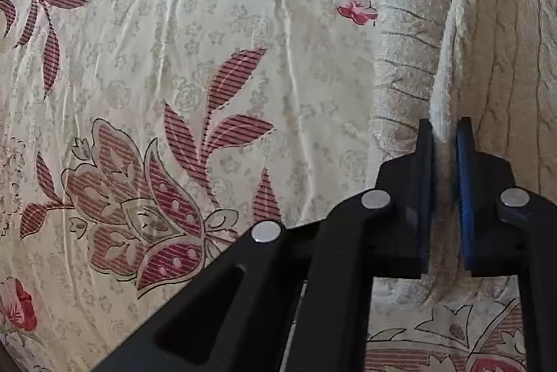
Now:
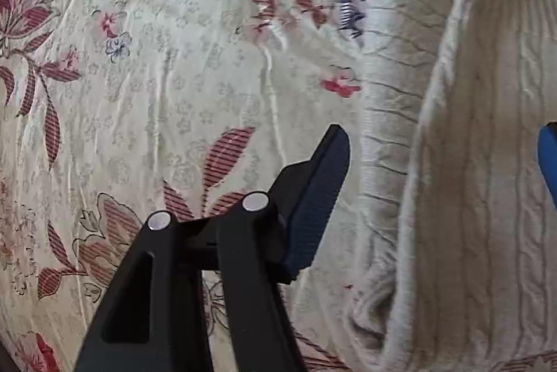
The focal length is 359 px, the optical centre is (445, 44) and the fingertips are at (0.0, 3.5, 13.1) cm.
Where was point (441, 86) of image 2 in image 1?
[461, 9]
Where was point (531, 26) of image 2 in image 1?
out of view
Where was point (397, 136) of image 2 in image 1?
[412, 59]
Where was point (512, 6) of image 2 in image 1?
out of view
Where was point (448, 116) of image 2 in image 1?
[464, 42]
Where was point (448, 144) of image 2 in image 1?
[467, 65]
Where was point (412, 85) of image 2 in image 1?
[429, 11]
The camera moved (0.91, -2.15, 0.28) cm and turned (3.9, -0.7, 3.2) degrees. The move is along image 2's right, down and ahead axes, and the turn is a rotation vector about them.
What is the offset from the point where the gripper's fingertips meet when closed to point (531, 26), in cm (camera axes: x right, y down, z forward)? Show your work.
Match in image 1: out of view, so can't triangulate
Depth ≈ 20.1 cm
Right of the camera ≈ 5.0 cm
Down from the camera ≈ -1.0 cm
From the fingertips = (right, down, depth) - fingertips = (5.0, -1.0, 20.1) - (0.0, 3.5, 13.1) = (5.0, -4.5, 7.0) cm
Would the fingertips close on that exact spot? no
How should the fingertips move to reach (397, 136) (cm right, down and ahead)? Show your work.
Match in image 1: (412, 59)
Lens distortion: small
Corrected for the turn = (412, 59) rotated by (-3.9, 0.7, -3.2) degrees = (418, 85)
Shift in y = 85 - 136 = -51 px
Pixels from centre = 85 - 44 = 41 px
Depth = (focal length · move down - pixels from centre · move ahead) / shift = (359 · (-2.15) - 41 · 0.28) / (-51) = (-771.85 - 11.48) / (-51) = -783.33 / (-51) = 15.4 cm
Right of the camera ≈ -2.1 cm
Down from the camera ≈ 4.1 cm
From the fingertips = (right, down, depth) - fingertips = (-2.1, 4.1, 15.4) - (0.0, 3.5, 13.1) = (-2.1, 0.6, 2.3) cm
Would the fingertips close on that exact spot? no
